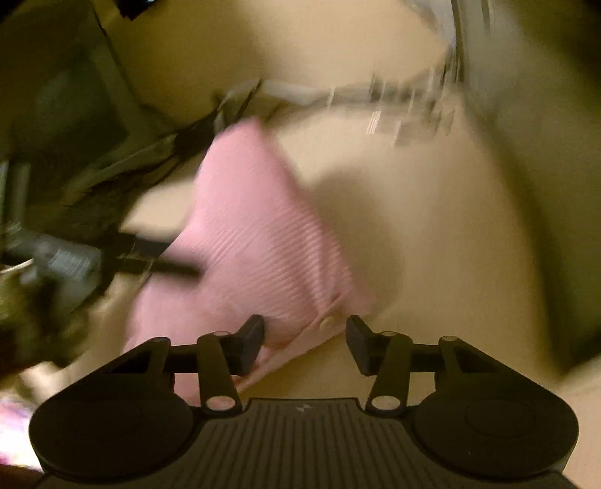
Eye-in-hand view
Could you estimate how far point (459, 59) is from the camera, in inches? 10.4 inches.
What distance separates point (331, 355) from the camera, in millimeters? 152 millimeters.
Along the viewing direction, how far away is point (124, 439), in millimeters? 39 millimeters.
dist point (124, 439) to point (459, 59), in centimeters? 46.1 centimeters.
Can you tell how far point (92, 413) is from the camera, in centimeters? 4.2 centimeters.
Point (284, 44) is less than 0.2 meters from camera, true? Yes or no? No.
